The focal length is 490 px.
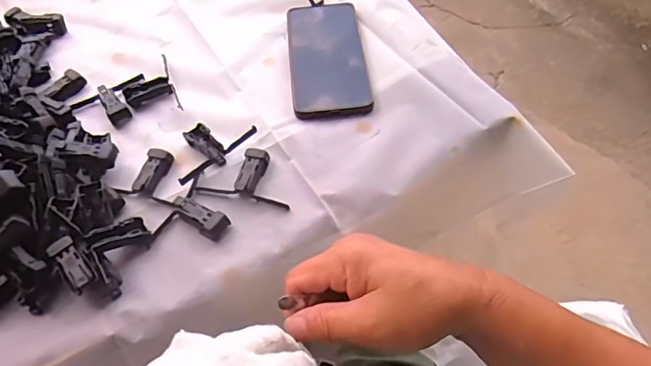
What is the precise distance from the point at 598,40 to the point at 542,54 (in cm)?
19.5

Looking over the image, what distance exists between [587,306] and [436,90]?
433 mm

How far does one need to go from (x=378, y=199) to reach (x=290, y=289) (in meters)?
0.147

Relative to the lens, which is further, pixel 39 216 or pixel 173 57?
pixel 173 57

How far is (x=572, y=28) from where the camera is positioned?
1396mm

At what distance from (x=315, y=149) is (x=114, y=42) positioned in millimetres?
277

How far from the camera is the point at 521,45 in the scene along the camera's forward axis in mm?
1337

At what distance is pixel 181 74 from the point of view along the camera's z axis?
20.14 inches

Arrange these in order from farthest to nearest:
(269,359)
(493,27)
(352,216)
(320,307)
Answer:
(493,27)
(352,216)
(320,307)
(269,359)

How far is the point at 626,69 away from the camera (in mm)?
1308

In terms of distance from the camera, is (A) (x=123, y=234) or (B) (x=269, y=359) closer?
(B) (x=269, y=359)

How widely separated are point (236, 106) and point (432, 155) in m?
0.195

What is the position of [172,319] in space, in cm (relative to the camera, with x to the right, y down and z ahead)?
(-11.3, 10.1, 36.6)

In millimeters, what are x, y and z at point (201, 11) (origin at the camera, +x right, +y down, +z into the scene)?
(-148, -205, 586)

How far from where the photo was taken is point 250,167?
1.391 feet

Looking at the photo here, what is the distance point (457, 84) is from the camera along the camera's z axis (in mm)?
477

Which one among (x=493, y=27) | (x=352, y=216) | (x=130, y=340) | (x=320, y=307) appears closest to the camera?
(x=320, y=307)

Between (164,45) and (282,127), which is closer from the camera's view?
(282,127)

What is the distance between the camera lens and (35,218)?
38.8 centimetres

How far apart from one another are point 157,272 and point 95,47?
11.68 inches

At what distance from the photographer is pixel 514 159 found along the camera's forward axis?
451mm

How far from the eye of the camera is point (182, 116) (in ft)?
1.575

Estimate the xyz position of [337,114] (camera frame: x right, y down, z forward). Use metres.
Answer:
(0.012, -0.066, 0.474)
